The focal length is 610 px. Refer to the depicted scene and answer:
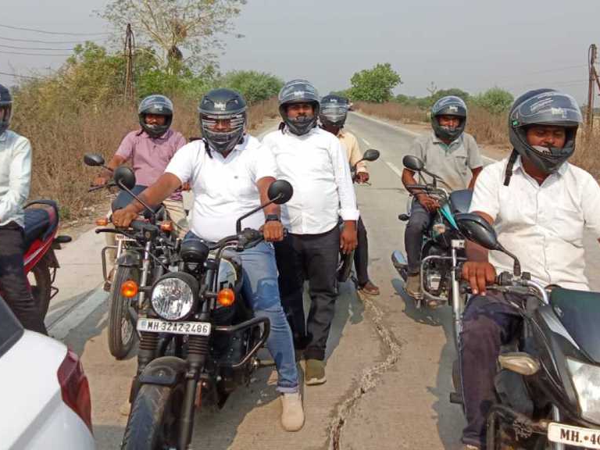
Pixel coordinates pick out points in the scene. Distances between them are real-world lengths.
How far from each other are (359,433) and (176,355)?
1.22 m

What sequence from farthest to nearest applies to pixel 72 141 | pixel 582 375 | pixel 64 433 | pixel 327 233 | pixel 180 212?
1. pixel 72 141
2. pixel 180 212
3. pixel 327 233
4. pixel 582 375
5. pixel 64 433

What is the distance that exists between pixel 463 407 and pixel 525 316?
0.67 meters

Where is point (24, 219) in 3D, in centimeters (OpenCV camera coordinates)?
(-200, -4, 449)

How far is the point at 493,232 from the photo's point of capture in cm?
256

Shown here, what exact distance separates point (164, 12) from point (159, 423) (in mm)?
32409

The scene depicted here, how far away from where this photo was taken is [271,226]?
331 centimetres

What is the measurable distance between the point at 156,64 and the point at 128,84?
9.87 meters

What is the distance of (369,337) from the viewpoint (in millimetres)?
5127

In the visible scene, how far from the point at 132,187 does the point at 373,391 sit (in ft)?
6.83

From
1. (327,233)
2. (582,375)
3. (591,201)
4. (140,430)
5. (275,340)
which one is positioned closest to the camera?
(582,375)

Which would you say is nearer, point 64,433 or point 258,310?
point 64,433

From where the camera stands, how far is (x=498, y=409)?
2563 millimetres

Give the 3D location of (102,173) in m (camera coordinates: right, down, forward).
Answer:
(-1.87, -0.48, 5.82)

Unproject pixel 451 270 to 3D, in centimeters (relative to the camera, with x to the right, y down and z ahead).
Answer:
(111, 34, 440)

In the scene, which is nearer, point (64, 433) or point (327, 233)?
point (64, 433)

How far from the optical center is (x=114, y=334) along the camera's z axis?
14.7 ft

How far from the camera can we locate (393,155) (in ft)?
66.8

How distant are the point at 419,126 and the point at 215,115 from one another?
4078cm

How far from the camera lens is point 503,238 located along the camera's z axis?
326 cm

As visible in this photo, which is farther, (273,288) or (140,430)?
(273,288)

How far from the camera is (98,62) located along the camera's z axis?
21185 millimetres

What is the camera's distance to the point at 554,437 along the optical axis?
2.08m
